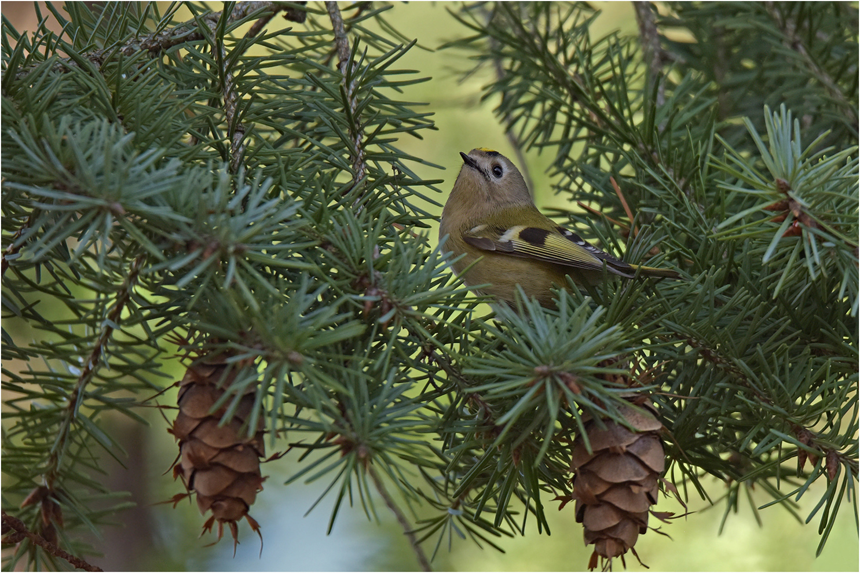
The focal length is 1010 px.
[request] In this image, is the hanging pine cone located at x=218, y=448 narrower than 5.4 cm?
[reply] Yes.
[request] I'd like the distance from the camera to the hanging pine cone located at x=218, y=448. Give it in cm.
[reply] Roughly 33.2 cm.
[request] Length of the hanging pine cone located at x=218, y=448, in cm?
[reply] Roughly 6.3 cm.
